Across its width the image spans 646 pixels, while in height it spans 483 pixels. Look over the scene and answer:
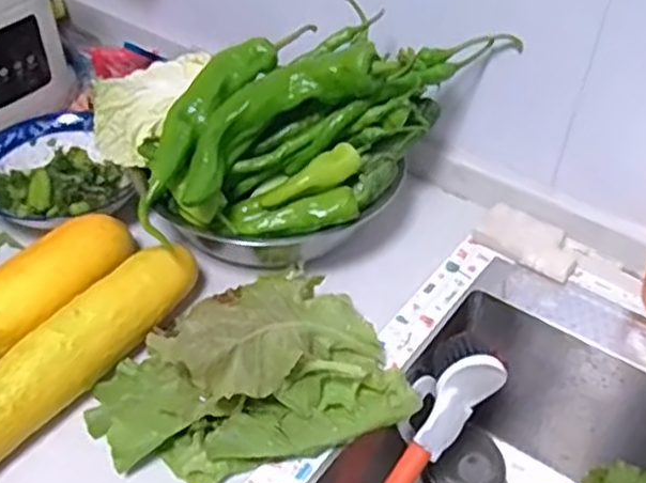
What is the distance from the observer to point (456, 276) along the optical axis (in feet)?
2.292

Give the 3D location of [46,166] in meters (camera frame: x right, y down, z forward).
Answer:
(-0.292, -0.079, 0.780)

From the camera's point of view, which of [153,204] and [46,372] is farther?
[153,204]

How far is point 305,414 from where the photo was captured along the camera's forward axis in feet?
1.810

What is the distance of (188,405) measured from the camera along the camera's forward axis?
533 millimetres

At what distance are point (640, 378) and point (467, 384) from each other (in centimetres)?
15.8

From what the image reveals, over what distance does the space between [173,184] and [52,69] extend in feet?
0.983

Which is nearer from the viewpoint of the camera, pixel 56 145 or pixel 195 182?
pixel 195 182

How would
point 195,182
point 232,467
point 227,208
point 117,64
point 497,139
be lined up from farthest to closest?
point 117,64
point 497,139
point 227,208
point 195,182
point 232,467

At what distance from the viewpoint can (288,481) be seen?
540mm

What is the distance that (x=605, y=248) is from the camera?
0.723 meters

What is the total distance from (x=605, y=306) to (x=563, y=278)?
0.046 m

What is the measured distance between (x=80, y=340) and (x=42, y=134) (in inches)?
12.09

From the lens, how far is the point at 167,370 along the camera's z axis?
54.0 cm

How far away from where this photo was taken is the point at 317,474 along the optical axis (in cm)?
54.3

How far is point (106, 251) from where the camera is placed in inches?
24.89

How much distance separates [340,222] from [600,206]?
0.259 m

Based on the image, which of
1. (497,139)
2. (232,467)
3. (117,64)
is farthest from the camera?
(117,64)

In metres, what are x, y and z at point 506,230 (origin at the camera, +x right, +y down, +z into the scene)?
(0.182, -0.011, 0.723)

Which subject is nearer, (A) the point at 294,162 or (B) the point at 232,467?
(B) the point at 232,467

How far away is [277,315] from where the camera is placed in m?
0.557

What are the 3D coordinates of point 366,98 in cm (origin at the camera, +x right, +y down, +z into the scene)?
(3.8, -12.5, 64.4)

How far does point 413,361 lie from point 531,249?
0.571 ft
